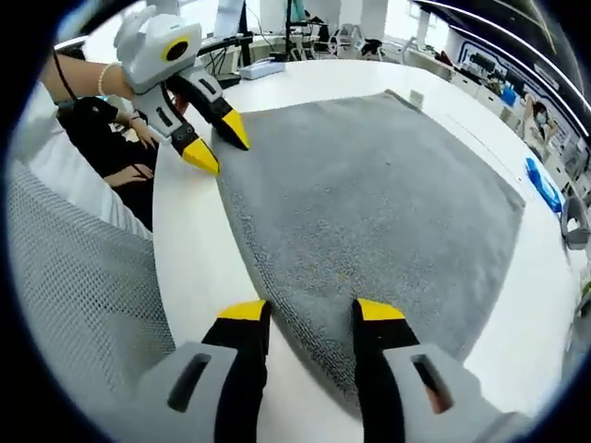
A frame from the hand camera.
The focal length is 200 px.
Q1. So how far is pixel x=403, y=302 from pixel x=213, y=227? Measure in cm. Round it.
A1. 16 centimetres.

Q2. need distance pixel x=280, y=309 to pixel x=351, y=99
Measure in cm. Round it.
A2. 35 centimetres.

Q3. I'd like the distance from the camera to pixel x=432, y=152. Measure in cm. Round it.
A3. 22 centimetres.

Q4. dist pixel x=432, y=152 to pixel x=379, y=144? Measure in cm. Round it.
A4. 9 centimetres.

Q5. Tell me the distance between the camera and pixel x=213, y=227. Measure in cm. Round it.
A5. 16 centimetres.

Q6. Is the distance from the camera to pixel x=403, y=302 greater than the distance to pixel x=379, y=144?
A6. No.

Q7. Quick one: pixel x=164, y=248 or pixel x=280, y=309, which is farther out from the camera?
A7. Pixel x=164, y=248.

